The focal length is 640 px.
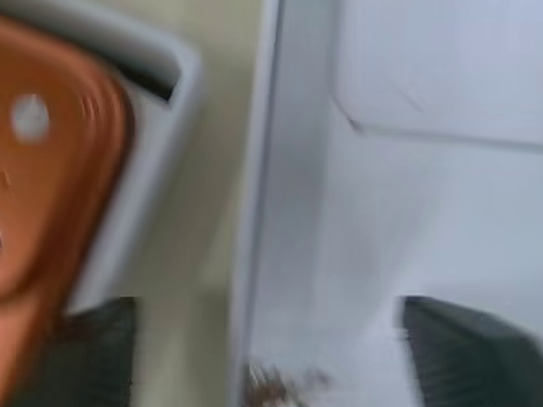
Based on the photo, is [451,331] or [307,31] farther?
[307,31]

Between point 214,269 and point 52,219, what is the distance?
3.1 cm

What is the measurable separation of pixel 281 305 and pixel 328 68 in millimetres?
44

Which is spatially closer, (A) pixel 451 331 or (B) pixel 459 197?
(A) pixel 451 331

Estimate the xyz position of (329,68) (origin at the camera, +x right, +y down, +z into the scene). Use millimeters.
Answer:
(10, -24, 123)

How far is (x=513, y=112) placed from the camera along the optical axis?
0.124 metres

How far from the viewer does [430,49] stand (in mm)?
124

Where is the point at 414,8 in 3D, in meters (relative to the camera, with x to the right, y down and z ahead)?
(0.026, -0.036, 0.125)

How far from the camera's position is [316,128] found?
12.0 centimetres

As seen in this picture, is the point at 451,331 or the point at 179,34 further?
the point at 179,34

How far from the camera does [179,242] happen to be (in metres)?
0.116

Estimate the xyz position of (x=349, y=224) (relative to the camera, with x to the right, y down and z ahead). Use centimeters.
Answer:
(1.4, 0.4, 11.8)

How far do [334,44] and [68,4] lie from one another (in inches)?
1.96

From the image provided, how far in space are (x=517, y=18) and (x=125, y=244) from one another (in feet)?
0.273

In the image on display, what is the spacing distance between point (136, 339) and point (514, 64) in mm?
85

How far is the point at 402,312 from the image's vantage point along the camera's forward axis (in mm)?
106

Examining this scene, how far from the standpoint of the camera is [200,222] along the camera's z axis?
0.383 feet

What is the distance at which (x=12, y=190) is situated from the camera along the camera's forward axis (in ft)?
0.324

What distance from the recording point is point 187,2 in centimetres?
12.5

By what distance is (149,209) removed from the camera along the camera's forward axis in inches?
4.43

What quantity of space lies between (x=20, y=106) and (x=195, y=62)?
1.28 inches
